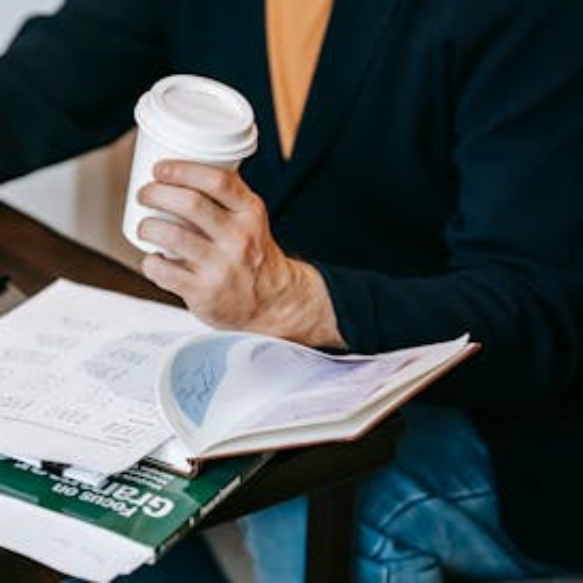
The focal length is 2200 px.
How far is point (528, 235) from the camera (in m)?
1.624
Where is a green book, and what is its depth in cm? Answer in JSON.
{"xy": [50, 503], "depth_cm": 142.8}
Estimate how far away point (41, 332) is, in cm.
162.0
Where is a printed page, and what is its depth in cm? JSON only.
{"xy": [45, 379], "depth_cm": 154.6}
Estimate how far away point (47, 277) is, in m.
1.738
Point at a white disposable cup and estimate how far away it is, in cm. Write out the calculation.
Pixel: (186, 137)
Endpoints: (122, 228), (226, 86)
Apparent span = sqrt((226 - 122)^2 + (228 - 86)^2) = 176 px
Real span: about 11.4 cm
Depth = focal length * real span / apparent span = 2200 * 11.4 / 176 = 142.5 cm
